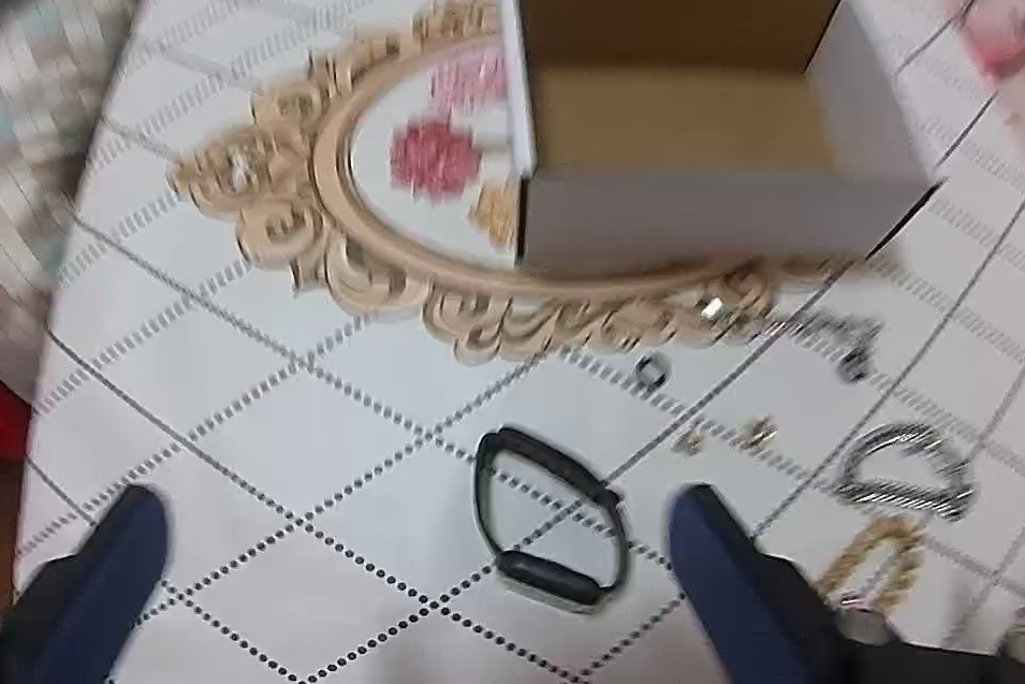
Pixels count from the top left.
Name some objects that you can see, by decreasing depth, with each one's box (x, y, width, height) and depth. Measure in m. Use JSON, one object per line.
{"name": "silver bracelet", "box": [836, 422, 140, 99], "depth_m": 0.217}
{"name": "gold bracelet", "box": [816, 518, 107, 97], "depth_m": 0.216}
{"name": "black fitness band", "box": [474, 426, 156, 184], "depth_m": 0.215}

